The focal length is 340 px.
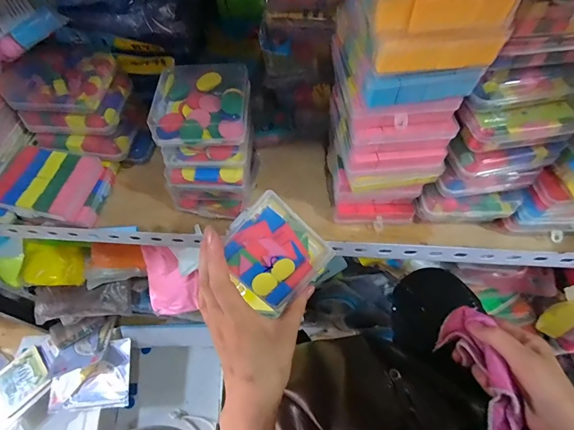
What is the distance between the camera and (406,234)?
0.40 metres

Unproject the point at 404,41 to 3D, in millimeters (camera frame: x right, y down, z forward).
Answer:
(78, -117, 240)

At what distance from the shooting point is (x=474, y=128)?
0.30m

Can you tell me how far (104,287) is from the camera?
674 millimetres

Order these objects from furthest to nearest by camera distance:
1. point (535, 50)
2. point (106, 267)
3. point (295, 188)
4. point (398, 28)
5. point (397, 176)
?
point (106, 267) → point (295, 188) → point (397, 176) → point (535, 50) → point (398, 28)

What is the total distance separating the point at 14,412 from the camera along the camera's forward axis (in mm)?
739

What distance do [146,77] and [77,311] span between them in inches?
19.51

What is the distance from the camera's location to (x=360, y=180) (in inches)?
13.09

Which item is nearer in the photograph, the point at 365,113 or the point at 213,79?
the point at 365,113

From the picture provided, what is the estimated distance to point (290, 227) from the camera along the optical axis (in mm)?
343

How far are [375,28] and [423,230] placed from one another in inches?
9.34

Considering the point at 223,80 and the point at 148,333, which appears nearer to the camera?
the point at 223,80

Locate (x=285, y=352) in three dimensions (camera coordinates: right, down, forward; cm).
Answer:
(-0.2, 12.5, 31.4)

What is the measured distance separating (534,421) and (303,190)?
330 millimetres

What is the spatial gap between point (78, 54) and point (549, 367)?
615mm

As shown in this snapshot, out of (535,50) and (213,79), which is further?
(213,79)

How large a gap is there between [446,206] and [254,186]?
212 millimetres

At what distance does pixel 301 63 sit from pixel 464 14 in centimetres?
21.5

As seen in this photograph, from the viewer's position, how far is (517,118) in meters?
0.30

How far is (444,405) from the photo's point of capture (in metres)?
0.42

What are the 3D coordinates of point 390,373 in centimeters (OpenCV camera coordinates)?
(11.9, 18.5, 41.5)

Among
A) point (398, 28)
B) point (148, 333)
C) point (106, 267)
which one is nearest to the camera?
point (398, 28)

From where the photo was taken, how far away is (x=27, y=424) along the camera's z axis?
724mm
